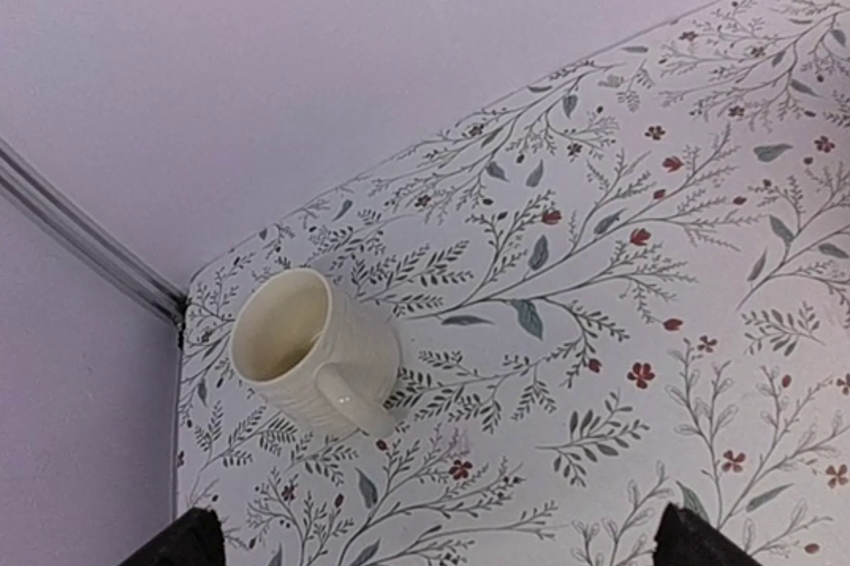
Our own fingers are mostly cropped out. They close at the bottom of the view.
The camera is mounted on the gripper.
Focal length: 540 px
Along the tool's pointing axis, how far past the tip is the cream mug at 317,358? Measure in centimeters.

20.6 centimeters

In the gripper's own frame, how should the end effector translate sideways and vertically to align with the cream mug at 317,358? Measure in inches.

left: 2.9 inches; down: 3.9 inches

